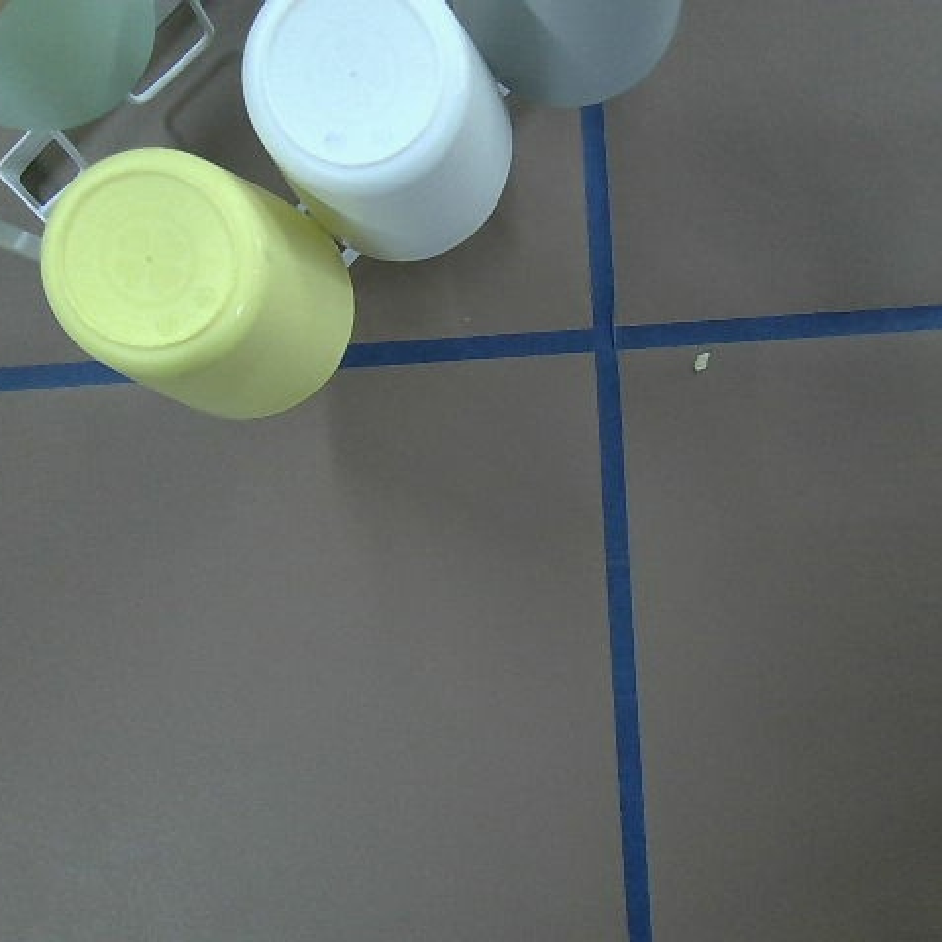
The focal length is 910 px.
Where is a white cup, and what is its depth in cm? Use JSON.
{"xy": [379, 116], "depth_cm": 22.7}
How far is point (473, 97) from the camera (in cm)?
23.5
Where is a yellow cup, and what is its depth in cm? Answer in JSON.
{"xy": [183, 275], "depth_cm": 22.7}
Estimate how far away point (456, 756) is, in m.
0.385
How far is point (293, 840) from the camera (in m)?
0.388
